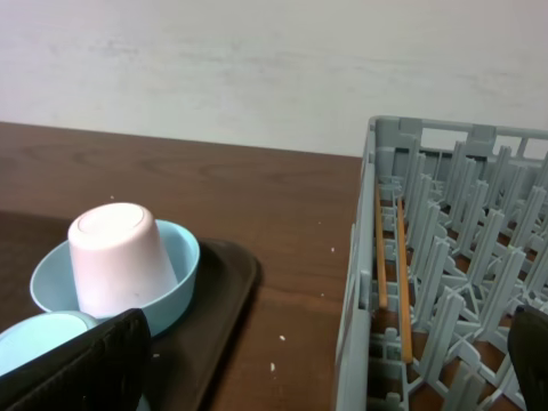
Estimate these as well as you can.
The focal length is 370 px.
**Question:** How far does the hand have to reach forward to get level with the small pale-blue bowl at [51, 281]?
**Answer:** around 15.4 cm

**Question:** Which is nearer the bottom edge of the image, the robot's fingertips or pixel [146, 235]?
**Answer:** the robot's fingertips

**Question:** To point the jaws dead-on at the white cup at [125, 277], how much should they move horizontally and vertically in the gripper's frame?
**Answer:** left by 13.7 cm and down by 8.2 cm

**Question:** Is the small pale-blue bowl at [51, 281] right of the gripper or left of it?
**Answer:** left

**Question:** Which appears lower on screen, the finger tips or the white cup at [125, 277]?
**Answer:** the finger tips

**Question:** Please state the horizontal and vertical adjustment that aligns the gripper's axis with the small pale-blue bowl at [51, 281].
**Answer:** left by 20.4 cm and down by 9.7 cm

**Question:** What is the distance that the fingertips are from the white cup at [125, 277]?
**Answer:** around 21.2 cm

